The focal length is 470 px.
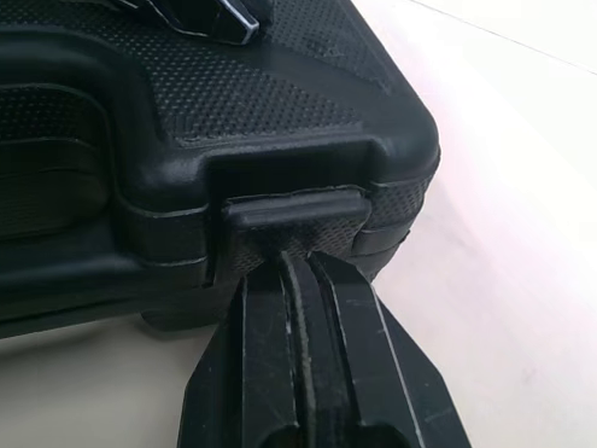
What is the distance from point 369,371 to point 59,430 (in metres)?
0.076

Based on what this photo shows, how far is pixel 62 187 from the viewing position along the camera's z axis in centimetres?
9.2

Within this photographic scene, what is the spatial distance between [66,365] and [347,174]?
7.8 cm

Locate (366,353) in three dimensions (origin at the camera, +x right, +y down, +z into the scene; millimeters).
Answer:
(9, 17, 63)

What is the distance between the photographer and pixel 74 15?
0.301ft

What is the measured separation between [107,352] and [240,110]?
67 mm

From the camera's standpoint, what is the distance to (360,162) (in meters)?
0.092

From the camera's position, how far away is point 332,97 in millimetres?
95

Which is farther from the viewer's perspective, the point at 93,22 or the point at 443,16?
the point at 443,16

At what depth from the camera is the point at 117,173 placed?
80 mm

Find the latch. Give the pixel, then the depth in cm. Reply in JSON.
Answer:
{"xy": [294, 211], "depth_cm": 8.8}

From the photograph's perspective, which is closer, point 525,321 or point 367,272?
point 367,272

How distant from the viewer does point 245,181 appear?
8.4 cm

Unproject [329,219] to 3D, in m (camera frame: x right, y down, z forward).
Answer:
(0.006, -0.001, 0.092)

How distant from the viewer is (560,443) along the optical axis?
12.0 centimetres

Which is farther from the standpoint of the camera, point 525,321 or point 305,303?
point 525,321

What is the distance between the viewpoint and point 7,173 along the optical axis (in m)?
0.088

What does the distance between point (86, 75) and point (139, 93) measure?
0.038 feet
